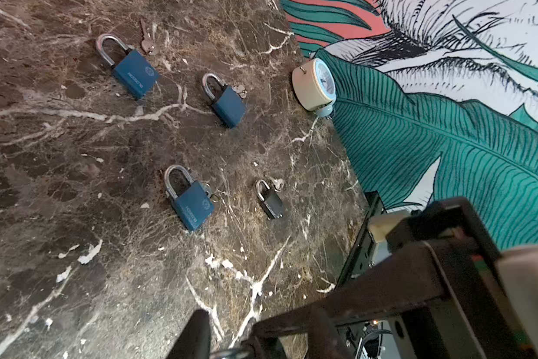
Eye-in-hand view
- In the camera's view, which direction should the gripper travel to reach the blue padlock at (x=193, y=206), right or left?
[a] left
[b] right
- a
- To bring the blue padlock at (x=193, y=206) and the gripper together by moving only the blue padlock at (x=193, y=206), which way should it go in the camera view: left or right?
[a] left
[b] right
- b
